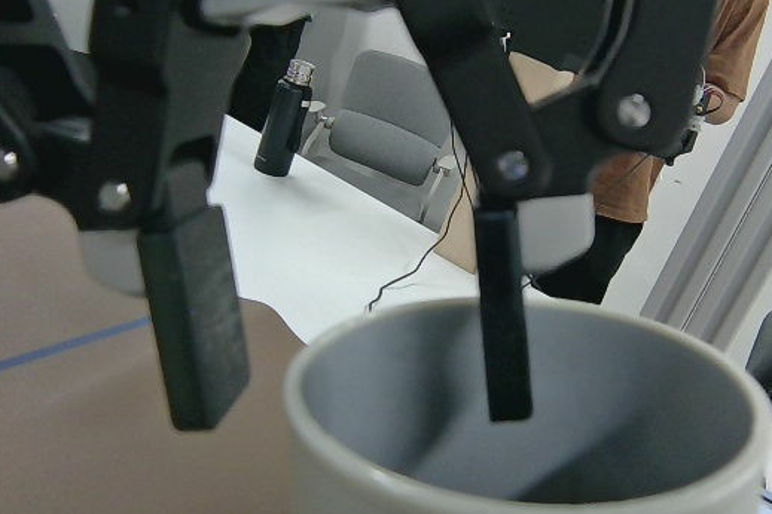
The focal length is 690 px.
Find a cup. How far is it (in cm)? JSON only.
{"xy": [638, 456], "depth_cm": 15.1}
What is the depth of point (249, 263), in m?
0.999
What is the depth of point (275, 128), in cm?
131.9
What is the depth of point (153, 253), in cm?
11.8
